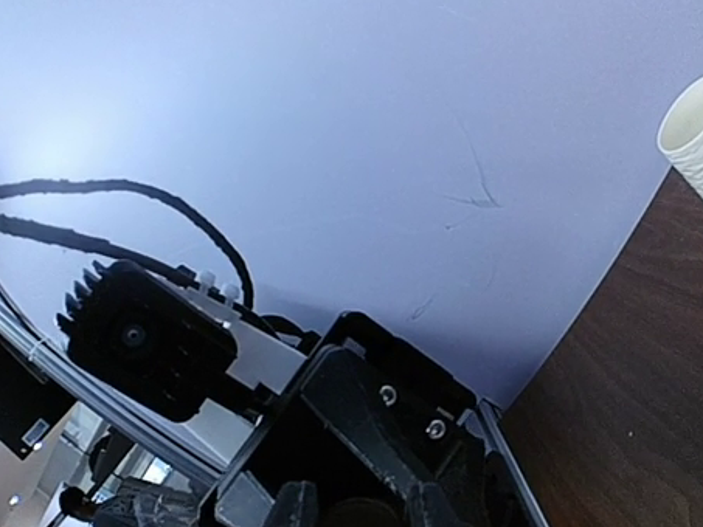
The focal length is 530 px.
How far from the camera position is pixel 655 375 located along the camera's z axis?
0.378 meters

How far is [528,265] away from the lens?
61.4cm

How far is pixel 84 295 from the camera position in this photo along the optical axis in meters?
0.142

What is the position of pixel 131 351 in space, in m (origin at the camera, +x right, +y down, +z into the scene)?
(-0.066, 0.027, 0.148)

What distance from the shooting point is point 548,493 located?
0.416m

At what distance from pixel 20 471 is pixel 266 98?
5.502 metres

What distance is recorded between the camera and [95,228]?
0.611 metres

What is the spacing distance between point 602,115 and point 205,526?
616mm

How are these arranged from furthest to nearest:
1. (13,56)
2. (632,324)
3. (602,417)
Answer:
(13,56) → (632,324) → (602,417)

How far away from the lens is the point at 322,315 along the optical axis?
2.059 ft

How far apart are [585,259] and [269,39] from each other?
0.468 metres

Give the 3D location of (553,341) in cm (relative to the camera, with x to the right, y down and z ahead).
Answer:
(25.4, 10.1, 62.9)

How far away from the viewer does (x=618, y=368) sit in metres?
0.433

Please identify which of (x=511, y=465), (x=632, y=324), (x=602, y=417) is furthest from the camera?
(x=511, y=465)

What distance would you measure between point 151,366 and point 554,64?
591mm

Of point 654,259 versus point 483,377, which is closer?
point 654,259

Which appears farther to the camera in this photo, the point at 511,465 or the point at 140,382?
the point at 511,465

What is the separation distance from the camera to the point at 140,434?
62.7 cm

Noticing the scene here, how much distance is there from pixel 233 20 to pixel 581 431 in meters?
0.580

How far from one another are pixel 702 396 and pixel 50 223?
72.5cm

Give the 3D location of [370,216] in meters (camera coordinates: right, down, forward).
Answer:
(0.022, -0.055, 0.610)

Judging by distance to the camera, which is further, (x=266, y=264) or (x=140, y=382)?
(x=266, y=264)

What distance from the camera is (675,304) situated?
404 mm
